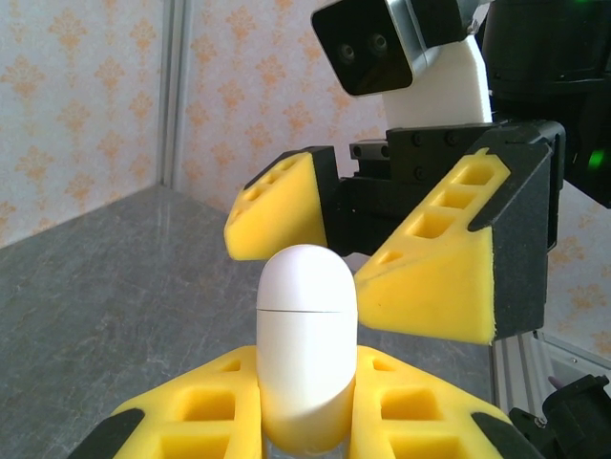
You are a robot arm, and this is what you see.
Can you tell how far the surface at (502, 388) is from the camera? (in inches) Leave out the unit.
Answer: 21.0
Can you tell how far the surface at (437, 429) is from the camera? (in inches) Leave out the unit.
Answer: 2.5
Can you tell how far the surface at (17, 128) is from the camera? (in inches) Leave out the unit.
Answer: 20.6
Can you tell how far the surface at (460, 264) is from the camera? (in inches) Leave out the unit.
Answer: 3.8
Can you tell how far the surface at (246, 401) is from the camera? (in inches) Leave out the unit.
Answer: 2.8
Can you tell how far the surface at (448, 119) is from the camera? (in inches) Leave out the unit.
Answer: 6.3
